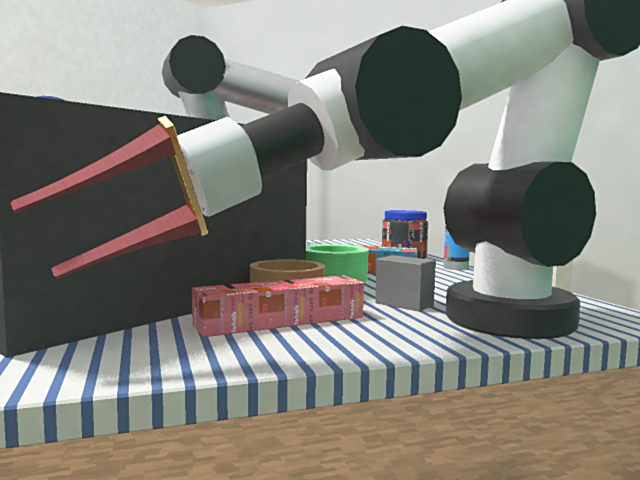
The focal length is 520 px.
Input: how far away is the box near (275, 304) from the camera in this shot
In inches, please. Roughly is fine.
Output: 21 inches
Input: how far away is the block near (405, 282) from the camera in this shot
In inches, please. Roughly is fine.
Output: 25 inches
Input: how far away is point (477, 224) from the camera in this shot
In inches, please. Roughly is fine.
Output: 22 inches
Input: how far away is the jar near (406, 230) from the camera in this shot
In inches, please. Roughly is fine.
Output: 39 inches
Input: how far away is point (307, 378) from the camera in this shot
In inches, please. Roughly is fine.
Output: 16 inches
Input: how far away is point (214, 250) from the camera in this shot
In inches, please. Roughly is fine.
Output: 24 inches
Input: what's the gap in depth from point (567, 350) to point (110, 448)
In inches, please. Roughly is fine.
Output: 57 inches
